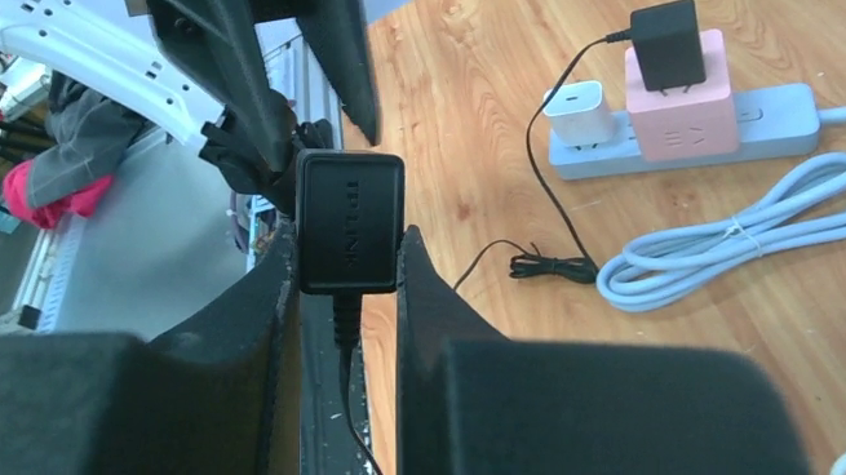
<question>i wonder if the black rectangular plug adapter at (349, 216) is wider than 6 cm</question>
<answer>no</answer>
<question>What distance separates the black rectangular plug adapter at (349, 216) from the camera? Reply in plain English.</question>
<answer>Approximately 13.4 cm.</answer>
